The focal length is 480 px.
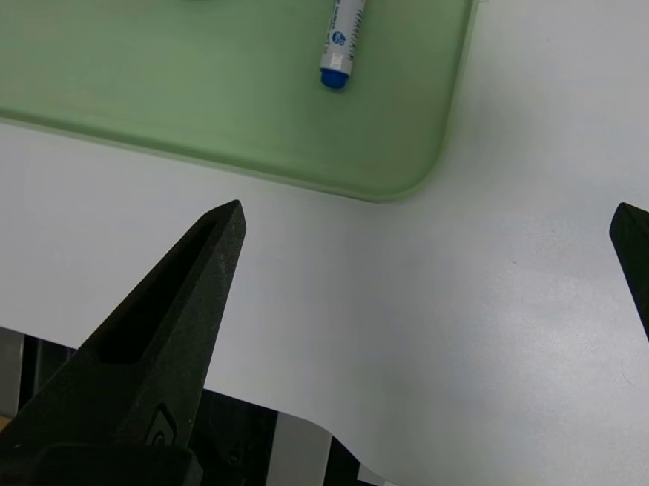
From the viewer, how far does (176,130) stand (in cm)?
29.9

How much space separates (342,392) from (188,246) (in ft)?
0.688

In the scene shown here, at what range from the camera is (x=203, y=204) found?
0.992 feet

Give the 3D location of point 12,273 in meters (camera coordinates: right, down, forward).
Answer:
(-0.211, 0.020, 0.355)

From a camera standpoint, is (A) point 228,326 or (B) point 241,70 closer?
(B) point 241,70

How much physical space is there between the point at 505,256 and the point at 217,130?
7.07 inches

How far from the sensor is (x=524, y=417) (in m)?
0.258

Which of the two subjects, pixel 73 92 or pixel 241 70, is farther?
pixel 73 92

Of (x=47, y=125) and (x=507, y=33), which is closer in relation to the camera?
(x=507, y=33)

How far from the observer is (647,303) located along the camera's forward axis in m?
0.094

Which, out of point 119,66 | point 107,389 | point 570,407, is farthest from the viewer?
point 119,66

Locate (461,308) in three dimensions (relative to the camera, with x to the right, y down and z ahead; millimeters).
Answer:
(77, 37, 261)

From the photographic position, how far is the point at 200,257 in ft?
0.331

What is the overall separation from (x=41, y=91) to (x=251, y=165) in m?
0.148

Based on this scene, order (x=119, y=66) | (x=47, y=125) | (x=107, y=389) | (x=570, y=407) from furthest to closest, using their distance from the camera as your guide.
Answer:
1. (x=47, y=125)
2. (x=119, y=66)
3. (x=570, y=407)
4. (x=107, y=389)

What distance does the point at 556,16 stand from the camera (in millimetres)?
227

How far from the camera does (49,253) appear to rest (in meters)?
0.343

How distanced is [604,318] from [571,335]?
0.019 meters

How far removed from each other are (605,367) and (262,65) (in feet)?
0.824

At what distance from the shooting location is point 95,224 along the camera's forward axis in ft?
1.077

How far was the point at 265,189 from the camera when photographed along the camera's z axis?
0.288 m

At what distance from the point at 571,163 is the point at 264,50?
17.8 centimetres

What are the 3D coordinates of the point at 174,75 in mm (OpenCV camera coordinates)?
(-87, -99, 294)
